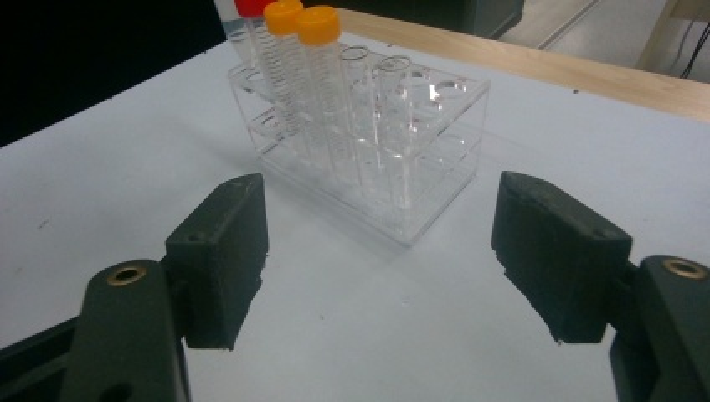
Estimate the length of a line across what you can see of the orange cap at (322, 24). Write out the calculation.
Actual size ≈ 1.9 cm
Opposite edges: (299, 28), (339, 22)
Size in pixels = sqrt((339 - 299)^2 + (28 - 22)^2) = 40 px
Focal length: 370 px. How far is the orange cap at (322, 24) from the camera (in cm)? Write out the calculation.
Depth = focal length * actual size / size in pixels = 370 * 1.9 / 40 = 17.6 cm
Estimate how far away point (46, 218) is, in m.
0.28
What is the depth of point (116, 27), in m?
0.64
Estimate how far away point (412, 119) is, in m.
0.19
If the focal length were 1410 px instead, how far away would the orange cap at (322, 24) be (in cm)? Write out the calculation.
Depth = focal length * actual size / size in pixels = 1410 * 1.9 / 40 = 67.0 cm
